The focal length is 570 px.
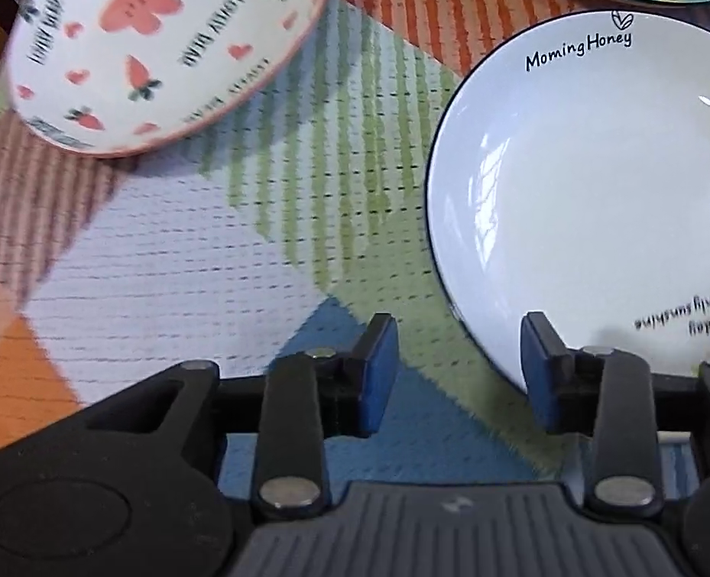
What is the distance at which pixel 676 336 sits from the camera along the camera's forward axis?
0.691 feet

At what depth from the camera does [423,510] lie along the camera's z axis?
6.1 cm

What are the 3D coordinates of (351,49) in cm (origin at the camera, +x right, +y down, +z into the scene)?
(-0.4, -12.3, 27.7)

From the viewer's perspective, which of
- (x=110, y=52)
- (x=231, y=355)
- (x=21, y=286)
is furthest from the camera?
(x=110, y=52)

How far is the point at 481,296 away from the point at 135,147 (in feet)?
0.550

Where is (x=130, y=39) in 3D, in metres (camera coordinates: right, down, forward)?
(-0.136, -0.136, 0.291)

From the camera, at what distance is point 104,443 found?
0.075 m

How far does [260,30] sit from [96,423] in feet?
0.824

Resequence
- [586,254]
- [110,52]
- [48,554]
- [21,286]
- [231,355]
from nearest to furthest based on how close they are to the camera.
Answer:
[48,554]
[586,254]
[231,355]
[21,286]
[110,52]

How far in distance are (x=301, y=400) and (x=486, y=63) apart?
187 mm

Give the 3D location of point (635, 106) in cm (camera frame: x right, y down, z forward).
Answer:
(12.8, -8.2, 23.0)

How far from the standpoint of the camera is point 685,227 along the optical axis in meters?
0.219

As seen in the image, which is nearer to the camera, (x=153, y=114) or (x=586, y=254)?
(x=586, y=254)

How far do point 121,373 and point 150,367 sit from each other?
0.053 feet

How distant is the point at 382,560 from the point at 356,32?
27.7 centimetres

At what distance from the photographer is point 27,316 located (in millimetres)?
263

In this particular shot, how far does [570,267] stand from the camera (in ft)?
0.731

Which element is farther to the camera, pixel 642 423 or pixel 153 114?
pixel 153 114

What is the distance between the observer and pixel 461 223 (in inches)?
8.74

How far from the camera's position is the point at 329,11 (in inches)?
11.24

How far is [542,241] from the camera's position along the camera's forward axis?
225mm
